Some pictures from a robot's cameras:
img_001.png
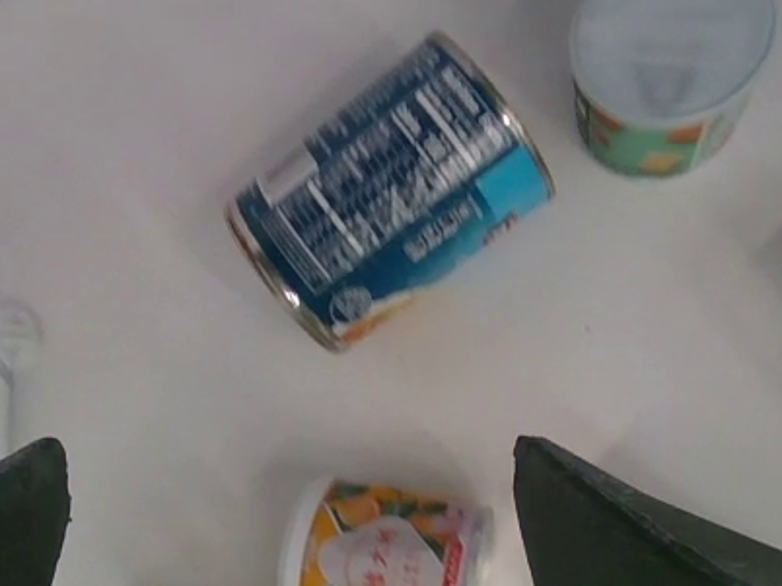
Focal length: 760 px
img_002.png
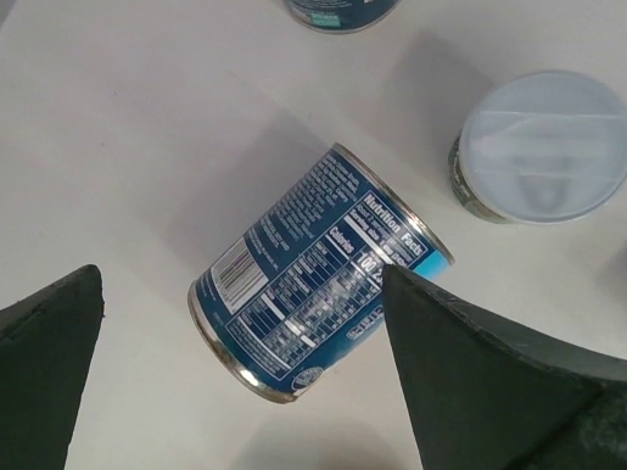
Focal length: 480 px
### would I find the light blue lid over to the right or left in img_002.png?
right

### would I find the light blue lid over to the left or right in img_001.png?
right

